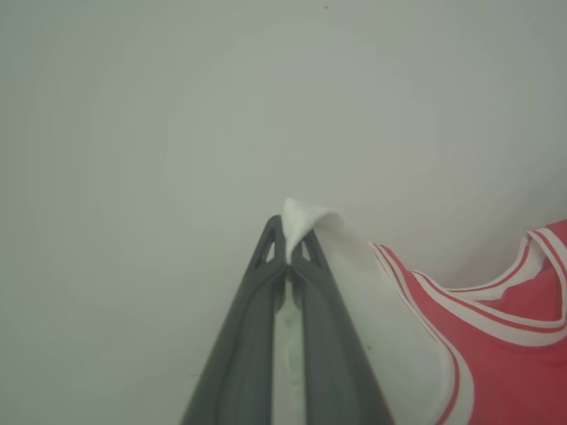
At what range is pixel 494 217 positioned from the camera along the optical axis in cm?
30.4

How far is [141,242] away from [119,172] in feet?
0.224

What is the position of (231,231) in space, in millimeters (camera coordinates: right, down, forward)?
(-51, 18, 284)

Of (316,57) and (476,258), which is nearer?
(316,57)

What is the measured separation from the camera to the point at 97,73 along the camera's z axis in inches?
9.45

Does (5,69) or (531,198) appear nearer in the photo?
(5,69)

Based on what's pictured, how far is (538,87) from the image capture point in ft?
0.888

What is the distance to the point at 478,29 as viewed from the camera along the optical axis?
25.2 centimetres

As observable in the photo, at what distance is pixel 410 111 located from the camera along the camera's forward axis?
0.268 m

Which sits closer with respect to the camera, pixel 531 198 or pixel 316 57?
pixel 316 57

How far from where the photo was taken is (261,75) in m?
0.250

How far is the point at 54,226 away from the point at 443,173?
381mm

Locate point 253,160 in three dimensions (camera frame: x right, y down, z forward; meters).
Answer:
(-0.028, -0.049, 0.269)

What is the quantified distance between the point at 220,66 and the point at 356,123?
13.2 centimetres

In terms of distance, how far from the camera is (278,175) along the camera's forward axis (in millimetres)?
274

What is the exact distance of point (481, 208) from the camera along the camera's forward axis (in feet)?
0.986

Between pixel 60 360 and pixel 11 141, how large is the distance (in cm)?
22.5

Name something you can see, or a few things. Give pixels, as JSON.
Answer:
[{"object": "shirt", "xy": [559, 378]}]
